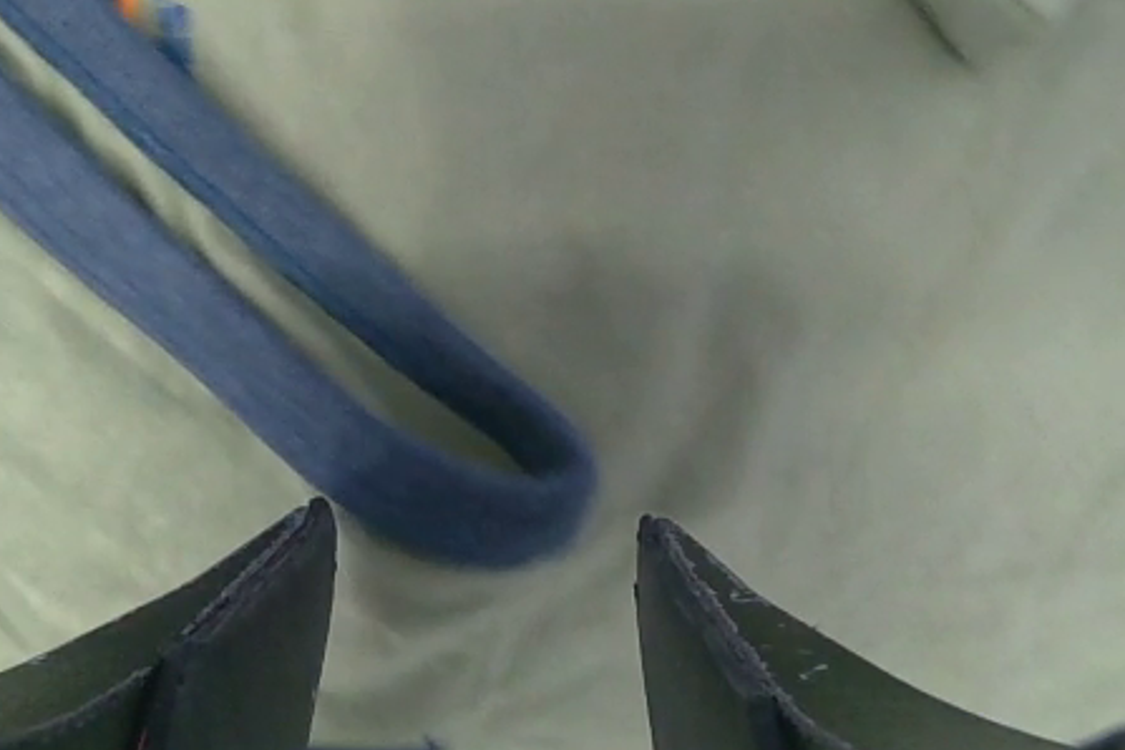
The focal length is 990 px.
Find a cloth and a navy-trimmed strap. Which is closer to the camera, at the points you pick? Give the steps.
Cloth: pixel (965, 341), depth ≈ 19.4 cm
Navy-trimmed strap: pixel (461, 512), depth ≈ 16.7 cm
Depths: 16.7 < 19.4
Closer to the camera: navy-trimmed strap
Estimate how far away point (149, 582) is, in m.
0.176
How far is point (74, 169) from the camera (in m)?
0.150
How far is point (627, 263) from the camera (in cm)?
17.6
